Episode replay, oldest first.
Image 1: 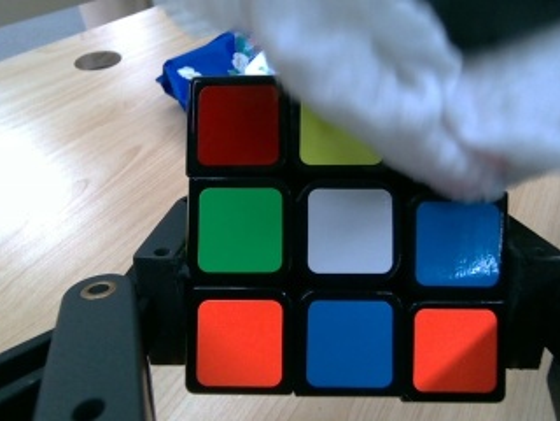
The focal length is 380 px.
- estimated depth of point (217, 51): 13.1 inches
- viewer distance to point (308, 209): 2.9 inches
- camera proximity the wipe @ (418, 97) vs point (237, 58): The wipe @ (418, 97)
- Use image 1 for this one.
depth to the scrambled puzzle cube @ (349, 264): 2.9 inches
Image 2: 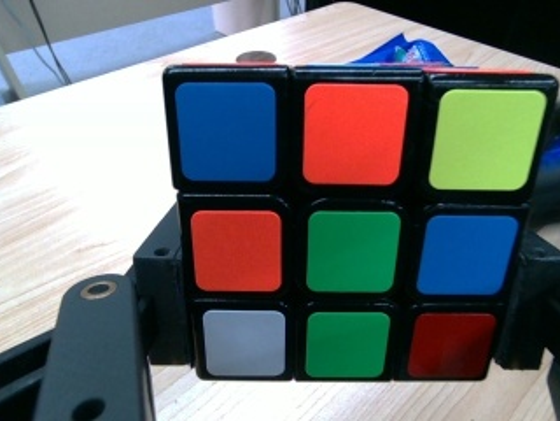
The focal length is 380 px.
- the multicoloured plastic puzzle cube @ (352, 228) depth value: 2.7 inches
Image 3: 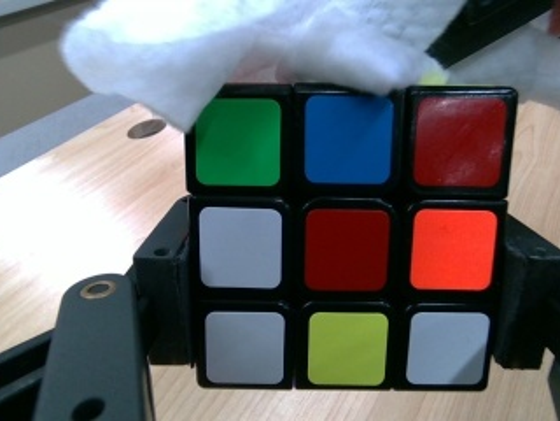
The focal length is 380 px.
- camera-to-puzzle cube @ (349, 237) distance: 3.0 inches
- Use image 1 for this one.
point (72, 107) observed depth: 13.9 inches
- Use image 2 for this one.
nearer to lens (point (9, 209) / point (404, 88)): Point (404, 88)
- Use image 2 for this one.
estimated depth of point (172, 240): 3.1 inches
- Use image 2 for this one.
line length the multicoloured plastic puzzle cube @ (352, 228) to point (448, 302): 0.9 inches
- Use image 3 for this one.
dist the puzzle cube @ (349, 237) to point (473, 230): 1.0 inches
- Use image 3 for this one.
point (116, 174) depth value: 15.8 inches
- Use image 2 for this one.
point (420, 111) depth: 2.4 inches
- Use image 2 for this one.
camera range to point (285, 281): 2.9 inches
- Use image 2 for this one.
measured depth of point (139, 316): 2.5 inches
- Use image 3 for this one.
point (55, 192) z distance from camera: 15.4 inches
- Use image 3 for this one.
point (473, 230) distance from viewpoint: 2.9 inches
